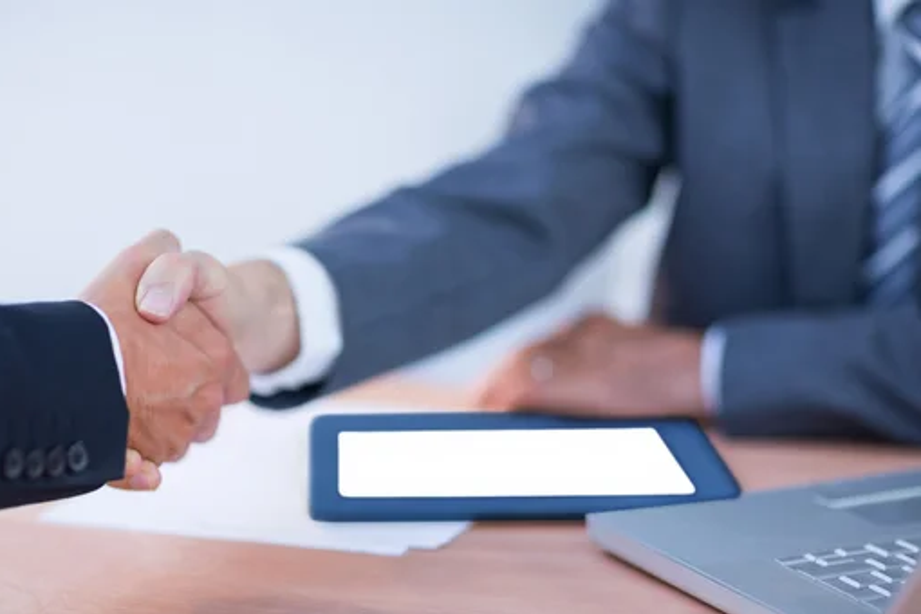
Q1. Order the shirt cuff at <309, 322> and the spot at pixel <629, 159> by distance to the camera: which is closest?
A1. The shirt cuff at <309, 322> is nearer.

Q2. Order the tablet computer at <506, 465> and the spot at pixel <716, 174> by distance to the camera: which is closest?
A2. The tablet computer at <506, 465> is nearer.

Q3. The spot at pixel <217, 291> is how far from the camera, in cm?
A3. 101.8 centimetres, roughly.

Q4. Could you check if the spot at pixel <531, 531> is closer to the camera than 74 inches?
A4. Yes

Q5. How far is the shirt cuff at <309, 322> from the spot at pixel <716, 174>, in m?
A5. Best guess: 0.404 metres.

